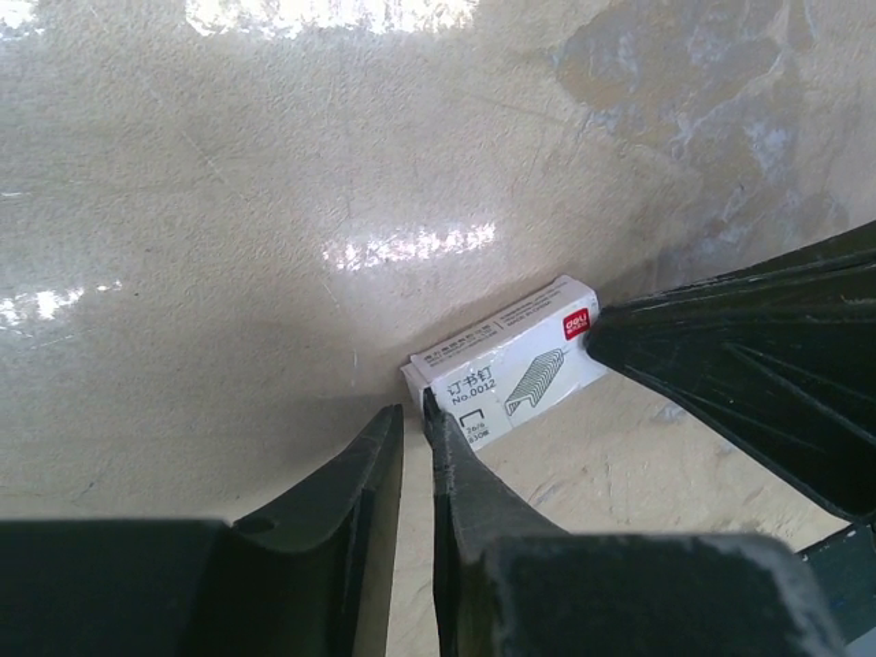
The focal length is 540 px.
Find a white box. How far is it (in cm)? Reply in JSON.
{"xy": [500, 372], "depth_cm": 14.9}
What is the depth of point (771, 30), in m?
0.162
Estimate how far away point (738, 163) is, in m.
0.177
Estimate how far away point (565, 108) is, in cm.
14.3
